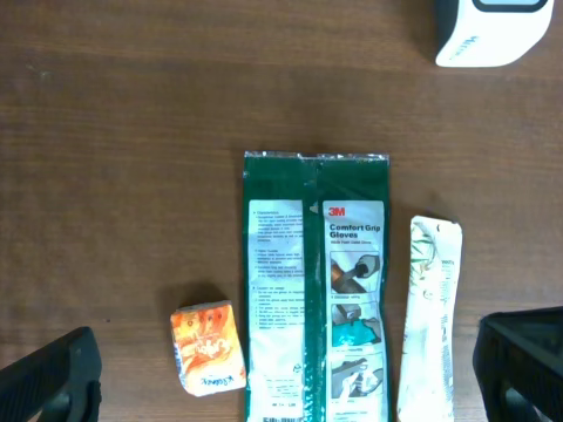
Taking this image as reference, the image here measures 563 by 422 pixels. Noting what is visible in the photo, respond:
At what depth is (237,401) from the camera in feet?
1.160

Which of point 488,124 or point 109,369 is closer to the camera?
point 109,369

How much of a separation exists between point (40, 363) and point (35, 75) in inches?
14.49

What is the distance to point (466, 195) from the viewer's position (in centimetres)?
38.4

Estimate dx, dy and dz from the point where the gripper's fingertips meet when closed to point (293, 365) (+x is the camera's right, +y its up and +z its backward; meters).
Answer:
(0.010, -0.106, -0.249)

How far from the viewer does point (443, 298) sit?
350mm

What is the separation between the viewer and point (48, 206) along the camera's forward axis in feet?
1.145

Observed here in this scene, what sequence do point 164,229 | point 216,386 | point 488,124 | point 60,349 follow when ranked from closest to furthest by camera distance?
point 60,349 → point 216,386 → point 164,229 → point 488,124

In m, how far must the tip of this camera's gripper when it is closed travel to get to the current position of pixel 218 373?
0.264

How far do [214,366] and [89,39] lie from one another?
1.057ft

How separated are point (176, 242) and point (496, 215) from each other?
0.322m

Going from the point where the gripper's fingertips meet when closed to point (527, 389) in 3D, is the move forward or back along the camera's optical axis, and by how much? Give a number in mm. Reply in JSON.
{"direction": "back", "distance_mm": 21}

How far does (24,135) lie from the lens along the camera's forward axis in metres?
0.351

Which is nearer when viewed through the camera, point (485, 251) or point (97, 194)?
point (97, 194)

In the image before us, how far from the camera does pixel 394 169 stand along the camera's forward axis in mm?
379

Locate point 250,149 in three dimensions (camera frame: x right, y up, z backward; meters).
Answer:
(-0.030, 0.059, -0.367)

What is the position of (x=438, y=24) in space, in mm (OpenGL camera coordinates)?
(160, 191, -383)

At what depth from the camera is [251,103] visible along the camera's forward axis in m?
0.370

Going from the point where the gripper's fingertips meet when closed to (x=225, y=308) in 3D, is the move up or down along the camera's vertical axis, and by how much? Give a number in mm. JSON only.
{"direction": "down", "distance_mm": 52}

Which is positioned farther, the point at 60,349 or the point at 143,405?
the point at 143,405

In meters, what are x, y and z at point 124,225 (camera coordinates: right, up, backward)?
(-0.144, -0.013, -0.354)

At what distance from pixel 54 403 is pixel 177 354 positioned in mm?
260

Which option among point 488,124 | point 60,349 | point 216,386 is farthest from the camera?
point 488,124

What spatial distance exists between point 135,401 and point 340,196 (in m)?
0.268

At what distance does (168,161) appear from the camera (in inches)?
14.18

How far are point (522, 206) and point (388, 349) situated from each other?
8.03 inches

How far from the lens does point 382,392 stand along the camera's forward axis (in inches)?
13.92
